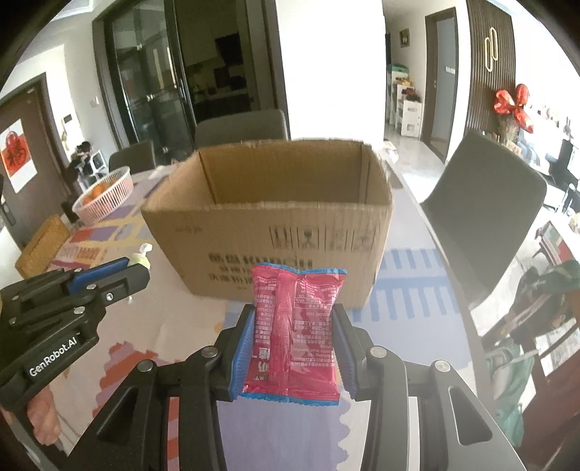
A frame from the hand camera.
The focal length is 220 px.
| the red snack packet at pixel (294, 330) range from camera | 111 millimetres. |
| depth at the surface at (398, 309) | 248 millimetres. |
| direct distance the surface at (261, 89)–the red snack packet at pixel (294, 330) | 1626 millimetres. |
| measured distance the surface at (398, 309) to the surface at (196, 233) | 242 millimetres. |
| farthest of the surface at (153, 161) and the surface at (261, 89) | The surface at (261, 89). |
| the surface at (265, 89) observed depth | 1228 millimetres. |
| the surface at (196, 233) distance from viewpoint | 190 millimetres. |
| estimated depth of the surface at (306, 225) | 166 millimetres. |
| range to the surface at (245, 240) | 188 millimetres. |
